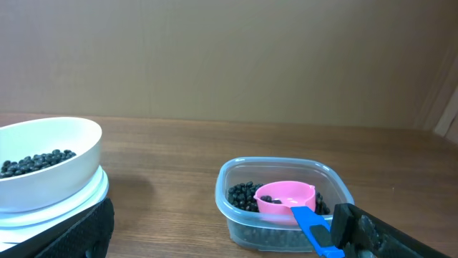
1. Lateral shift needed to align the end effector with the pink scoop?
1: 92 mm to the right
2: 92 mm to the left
1
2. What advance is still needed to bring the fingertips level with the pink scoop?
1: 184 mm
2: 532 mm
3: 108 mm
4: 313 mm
1
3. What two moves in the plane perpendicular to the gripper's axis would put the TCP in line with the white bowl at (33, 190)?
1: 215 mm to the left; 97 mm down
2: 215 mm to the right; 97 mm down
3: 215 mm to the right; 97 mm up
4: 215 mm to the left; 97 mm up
1
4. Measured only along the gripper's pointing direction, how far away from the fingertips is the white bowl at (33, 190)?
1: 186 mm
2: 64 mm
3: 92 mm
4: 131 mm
4
